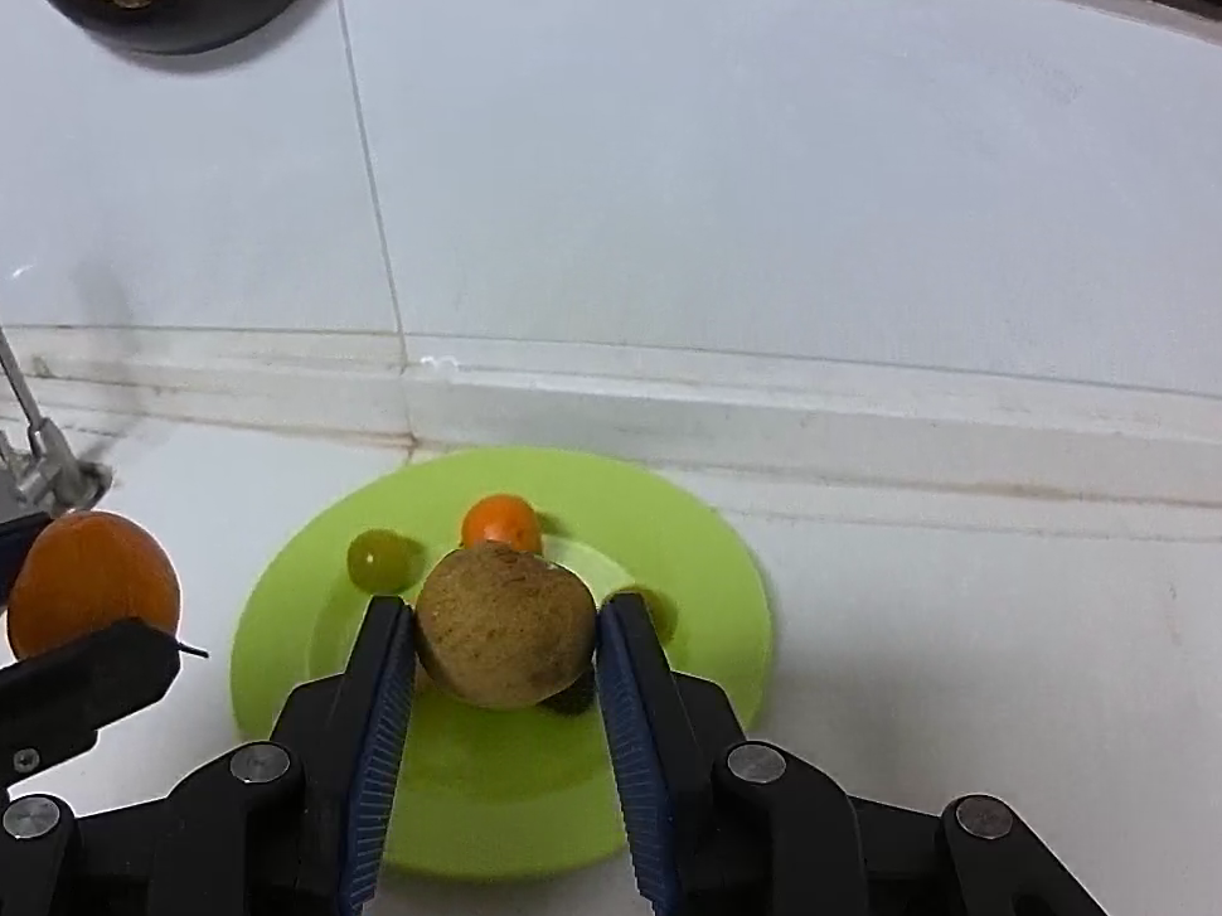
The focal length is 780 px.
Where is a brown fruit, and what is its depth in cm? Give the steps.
Location: (503, 624)
Opposite edges: (490, 710), (515, 549)
Apparent span = sqrt((515 - 490)^2 + (710 - 549)^2) = 163 px
Physical span ≈ 2.5 cm
Distance from the camera = focal length * physical span / apparent span = 780 * 2.5 / 163 = 12.0 cm
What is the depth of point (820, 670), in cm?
28.4
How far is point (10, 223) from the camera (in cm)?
45.6
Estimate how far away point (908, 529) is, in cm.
33.9
